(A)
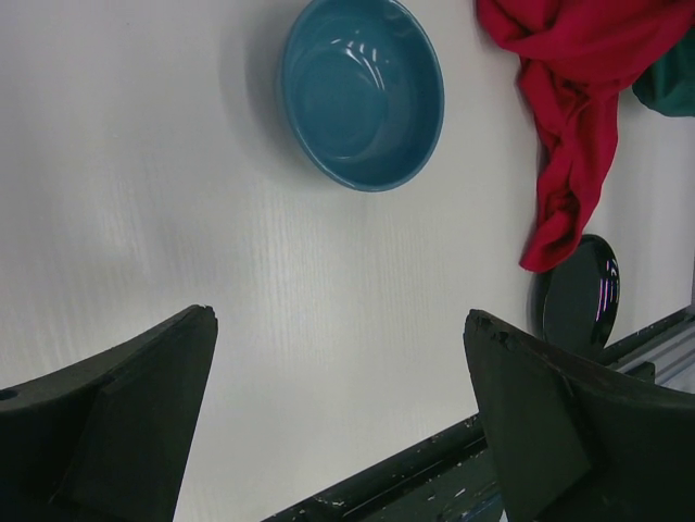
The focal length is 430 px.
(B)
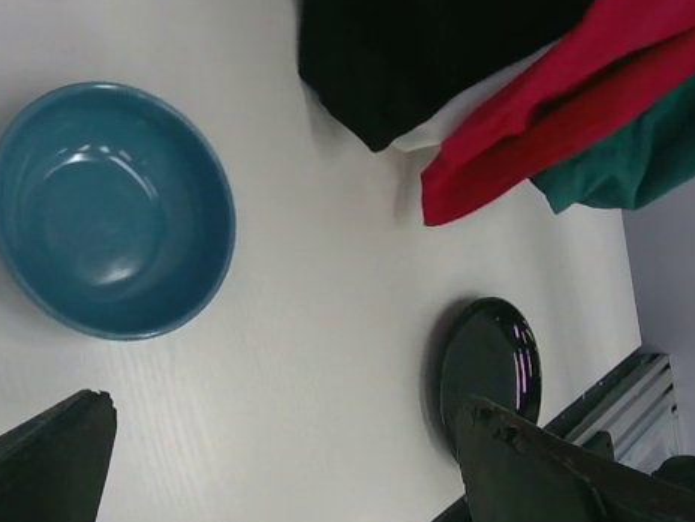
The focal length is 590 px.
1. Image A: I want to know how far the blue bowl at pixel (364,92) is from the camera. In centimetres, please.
29.1 centimetres
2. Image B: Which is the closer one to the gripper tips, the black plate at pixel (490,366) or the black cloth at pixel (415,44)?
the black cloth
